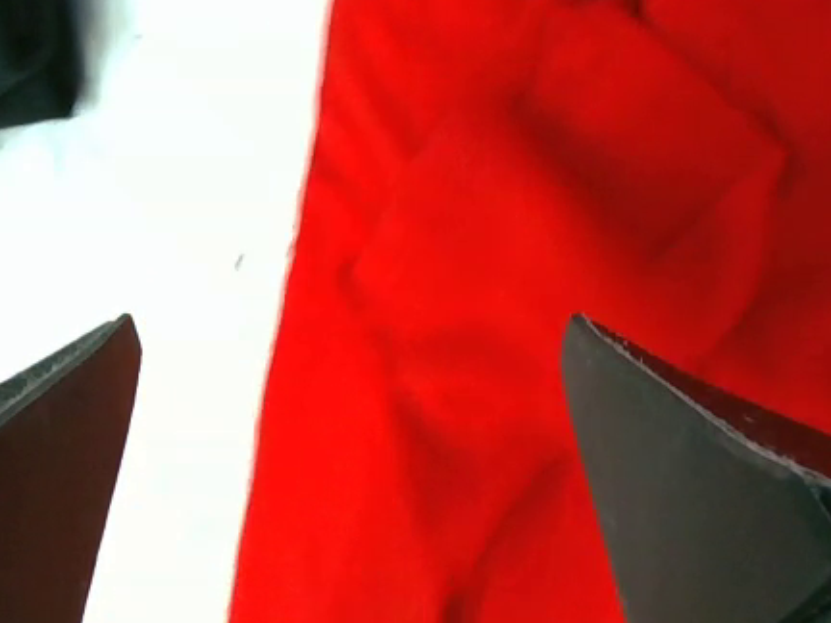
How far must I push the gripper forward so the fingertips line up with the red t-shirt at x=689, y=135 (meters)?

0.074

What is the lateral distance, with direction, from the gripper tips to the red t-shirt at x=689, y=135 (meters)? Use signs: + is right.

0.094

